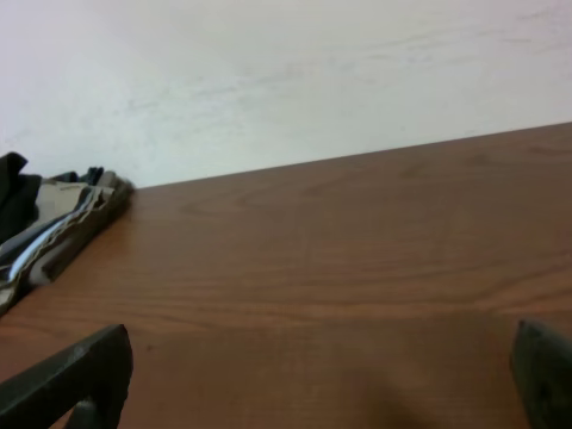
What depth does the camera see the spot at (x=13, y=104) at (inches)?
26.7 inches.
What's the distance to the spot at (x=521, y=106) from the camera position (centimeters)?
51.1 centimeters.
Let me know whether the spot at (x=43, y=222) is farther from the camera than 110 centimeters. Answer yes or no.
No.
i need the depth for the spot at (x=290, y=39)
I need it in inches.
20.6 inches.
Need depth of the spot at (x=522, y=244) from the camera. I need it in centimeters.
33.8 centimeters.
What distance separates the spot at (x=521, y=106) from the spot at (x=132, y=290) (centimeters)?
55.7 centimeters.
